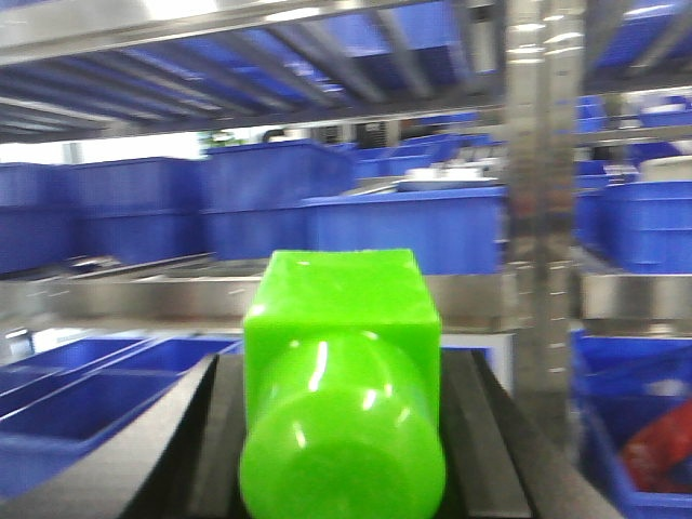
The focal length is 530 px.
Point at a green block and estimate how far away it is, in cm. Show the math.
Position in the image: (341, 346)
Opposite edges: (244, 383), (440, 383)
Apparent size = 440 - 244 = 196 px
True size: about 3.3 cm
Distance from the camera = focal length * true size / apparent size = 530 * 3.3 / 196 = 8.9 cm
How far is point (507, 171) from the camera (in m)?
0.85
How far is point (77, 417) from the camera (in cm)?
198.0
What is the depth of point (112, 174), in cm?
198.4
